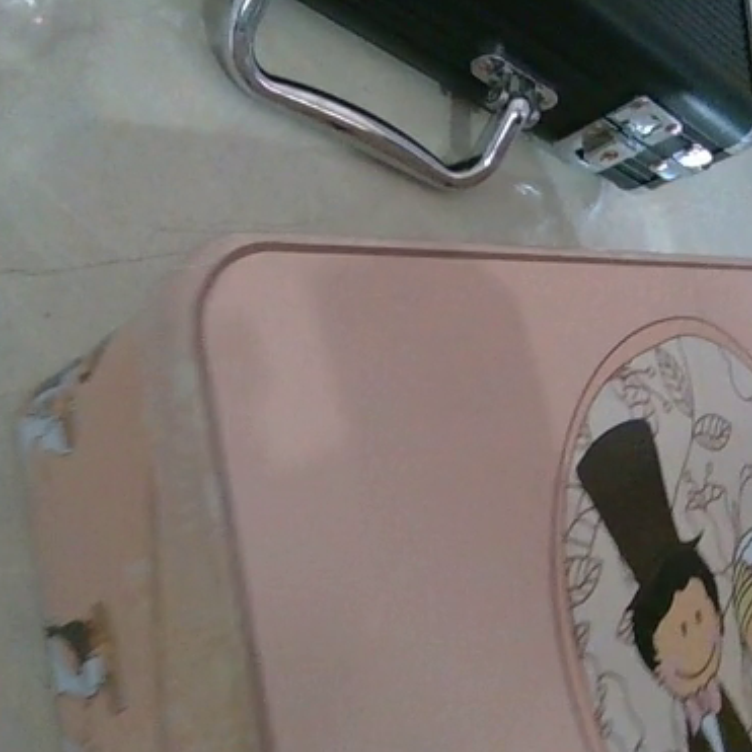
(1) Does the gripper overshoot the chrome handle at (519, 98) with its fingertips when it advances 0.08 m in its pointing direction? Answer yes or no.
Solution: No.
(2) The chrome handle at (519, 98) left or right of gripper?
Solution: Right.
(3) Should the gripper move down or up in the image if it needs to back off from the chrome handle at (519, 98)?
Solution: Down.
